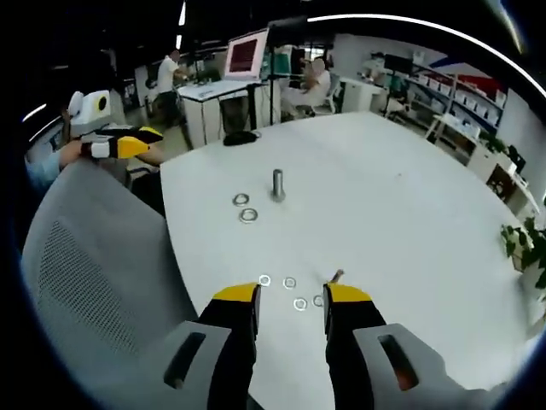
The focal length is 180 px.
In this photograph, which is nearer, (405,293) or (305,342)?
(305,342)

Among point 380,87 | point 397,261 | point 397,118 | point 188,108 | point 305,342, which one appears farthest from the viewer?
point 397,118

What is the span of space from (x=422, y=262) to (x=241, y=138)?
23.49 inches

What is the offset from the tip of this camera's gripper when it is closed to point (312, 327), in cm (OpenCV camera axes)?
(2.6, 11.0, 7.3)

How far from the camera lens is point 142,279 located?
184 mm

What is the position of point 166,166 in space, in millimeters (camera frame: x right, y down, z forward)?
(-379, -123, 478)

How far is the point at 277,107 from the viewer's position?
2.085m

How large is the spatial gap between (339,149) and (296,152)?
146 mm

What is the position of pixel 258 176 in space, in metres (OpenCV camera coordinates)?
(-0.066, -0.068, 0.432)

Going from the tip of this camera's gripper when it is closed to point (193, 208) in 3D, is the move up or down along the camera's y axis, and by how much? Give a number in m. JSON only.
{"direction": "up", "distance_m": 0.046}

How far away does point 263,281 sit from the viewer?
250mm

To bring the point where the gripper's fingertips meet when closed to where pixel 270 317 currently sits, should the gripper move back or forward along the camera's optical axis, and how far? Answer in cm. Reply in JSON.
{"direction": "forward", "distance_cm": 8.3}

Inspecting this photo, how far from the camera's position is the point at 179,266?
255 mm

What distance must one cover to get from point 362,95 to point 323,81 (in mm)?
1367

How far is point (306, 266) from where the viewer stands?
0.269m

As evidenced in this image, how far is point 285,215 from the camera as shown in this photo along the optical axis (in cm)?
34.3

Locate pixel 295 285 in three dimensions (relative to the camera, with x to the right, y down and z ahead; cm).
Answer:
(1.5, 11.9, 24.6)

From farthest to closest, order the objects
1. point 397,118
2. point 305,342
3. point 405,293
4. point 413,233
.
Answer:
point 397,118
point 413,233
point 405,293
point 305,342

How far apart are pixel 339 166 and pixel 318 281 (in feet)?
1.080

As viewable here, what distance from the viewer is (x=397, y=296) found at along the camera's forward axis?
221 mm

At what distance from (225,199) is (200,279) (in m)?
0.182

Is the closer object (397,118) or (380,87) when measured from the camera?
(380,87)

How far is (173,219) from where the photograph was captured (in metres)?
0.327

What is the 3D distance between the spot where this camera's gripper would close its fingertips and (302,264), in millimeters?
150

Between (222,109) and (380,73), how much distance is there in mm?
4120

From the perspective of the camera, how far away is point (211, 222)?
0.327m

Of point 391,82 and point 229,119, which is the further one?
point 391,82
